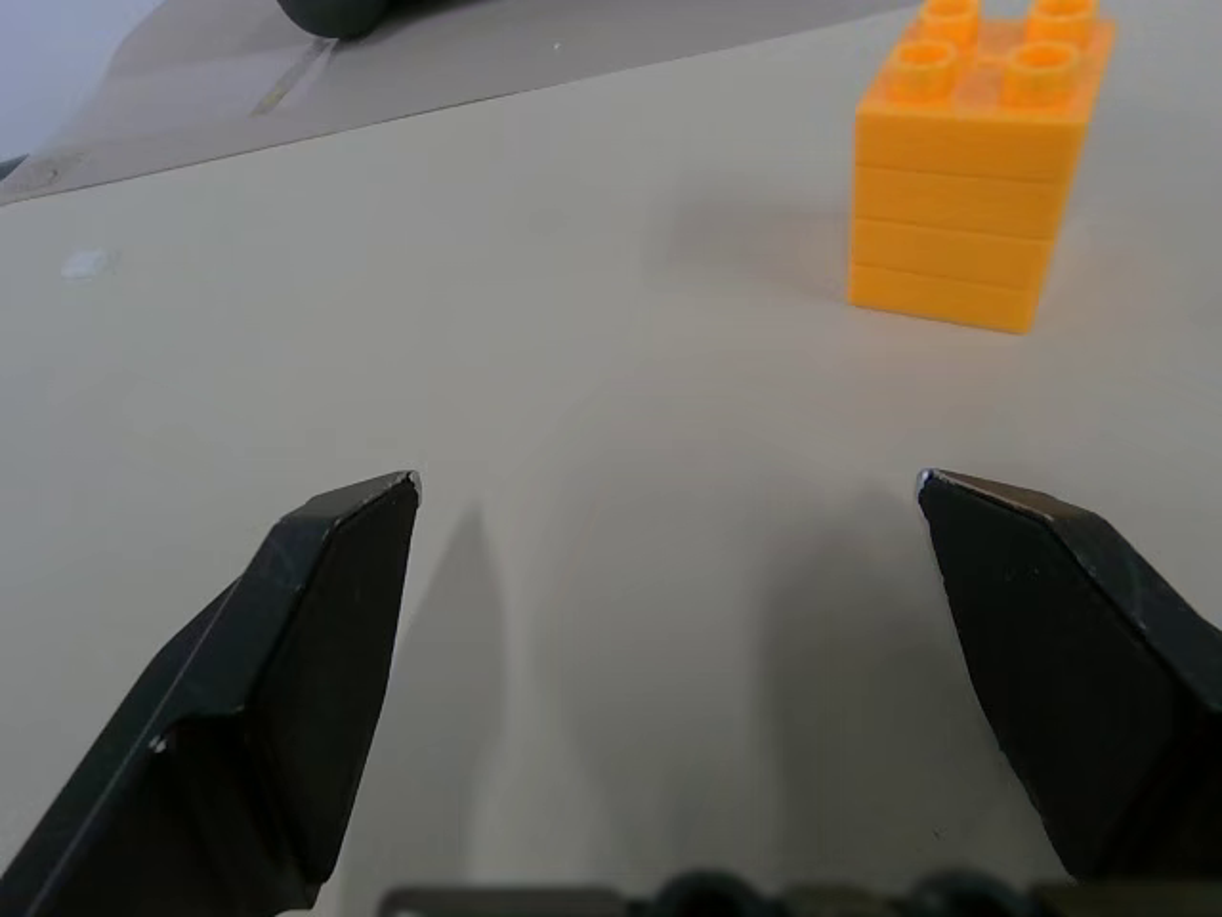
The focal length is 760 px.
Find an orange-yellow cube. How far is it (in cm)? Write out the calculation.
Position in the image: (978, 167)
Opposite edges: (856, 119), (1071, 180)
Apparent size = sqrt((1071 - 856)**2 + (180 - 119)**2) = 223 px
Actual size ~ 3.3 cm
Distance from the camera = focal length * actual size / apparent size = 760 * 3.3 / 223 = 11.2 cm
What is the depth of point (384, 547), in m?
0.088
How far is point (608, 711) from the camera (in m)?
0.101
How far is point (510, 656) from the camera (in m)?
0.110
